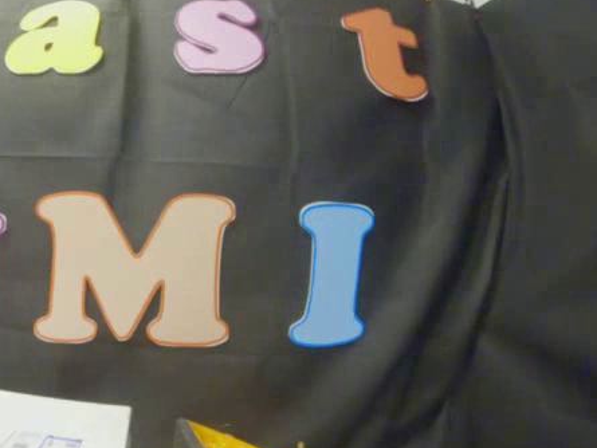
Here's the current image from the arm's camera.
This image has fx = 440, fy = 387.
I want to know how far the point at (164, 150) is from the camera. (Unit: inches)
Roughly 30.4 inches

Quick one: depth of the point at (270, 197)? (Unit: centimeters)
Roughly 82.1 centimeters

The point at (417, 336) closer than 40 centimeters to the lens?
No

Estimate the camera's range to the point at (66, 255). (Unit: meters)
Roughly 0.684 meters

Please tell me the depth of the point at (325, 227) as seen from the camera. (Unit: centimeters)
Roughly 85.0 centimeters

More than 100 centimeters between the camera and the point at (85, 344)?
No

